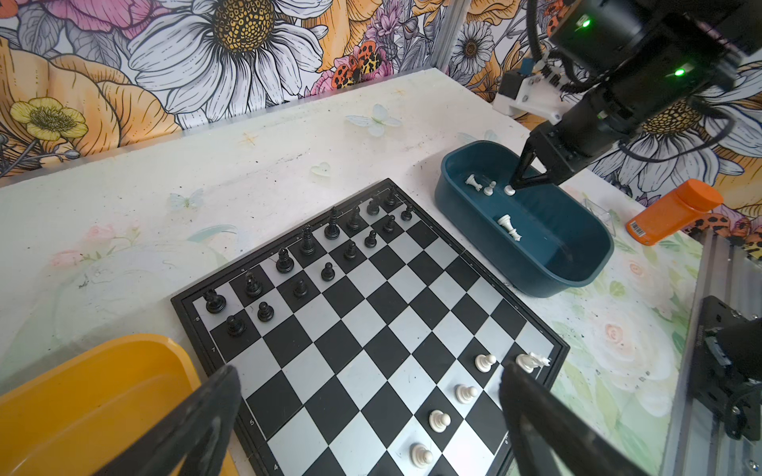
<question>Suppose a hand presses on the camera-view right side of the white pawn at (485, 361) and shoves it sideways; will the white pawn go toward the gripper or away from the gripper?</question>
<answer>toward the gripper</answer>
<question>If this photo were rotated 360 degrees, which side would the yellow tray at (75, 415) be on, right or left?</question>
<answer>left</answer>
